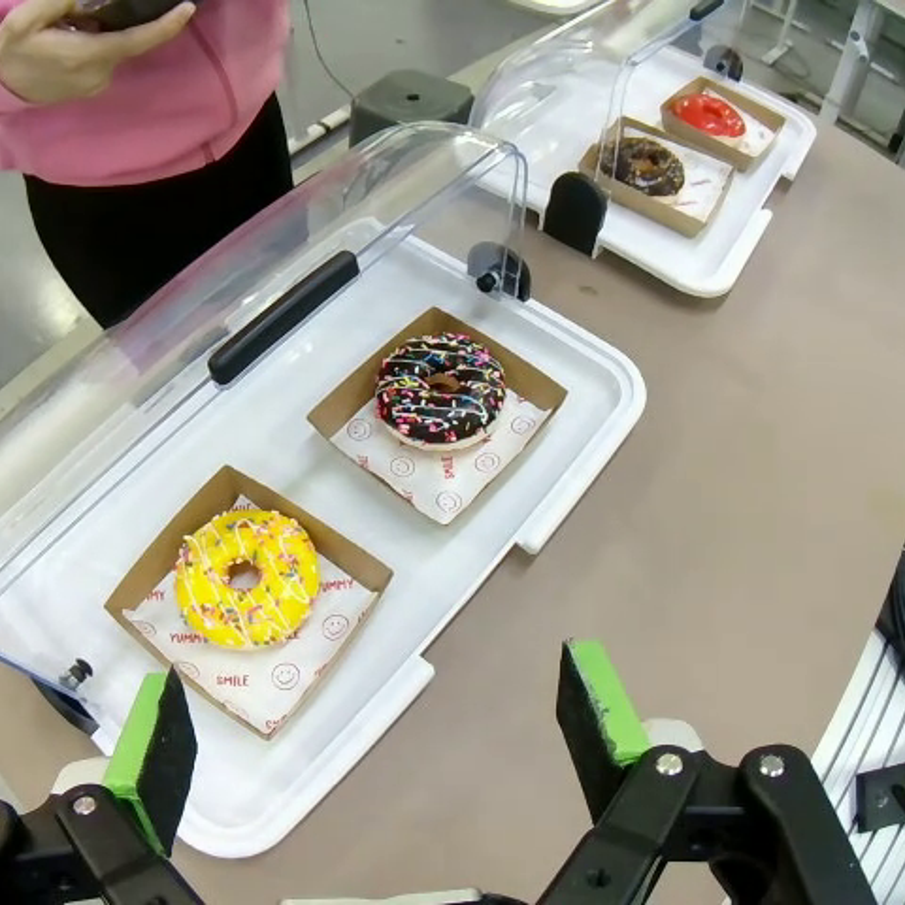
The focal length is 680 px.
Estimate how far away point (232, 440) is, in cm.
50.8
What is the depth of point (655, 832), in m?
0.074
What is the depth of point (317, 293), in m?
0.322
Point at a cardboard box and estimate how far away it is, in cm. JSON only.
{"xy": [741, 102], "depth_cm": 69.1}
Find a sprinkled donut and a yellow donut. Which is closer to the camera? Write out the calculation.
Sprinkled donut: pixel (440, 387), depth ≈ 47.3 cm
Yellow donut: pixel (234, 617), depth ≈ 40.9 cm
Comparison: 40.9 < 47.3
Answer: yellow donut
